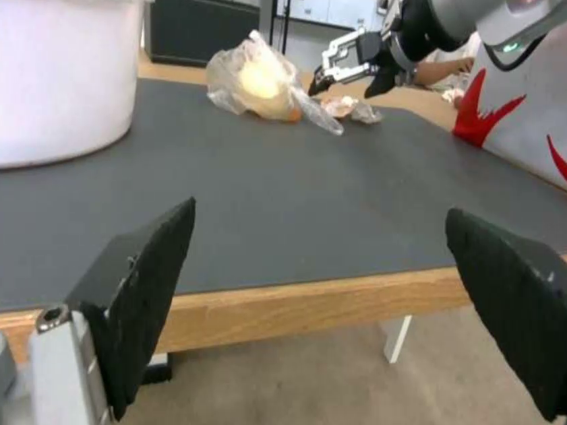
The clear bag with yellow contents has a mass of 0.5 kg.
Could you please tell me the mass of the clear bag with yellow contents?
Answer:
0.5 kg
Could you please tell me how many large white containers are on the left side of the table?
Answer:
There is one large white container.
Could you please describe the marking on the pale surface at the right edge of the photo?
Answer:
Jagged, spiky red shapes
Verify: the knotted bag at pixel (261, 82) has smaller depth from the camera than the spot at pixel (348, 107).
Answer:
Yep
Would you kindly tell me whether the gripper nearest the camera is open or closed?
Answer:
The gripper is open.
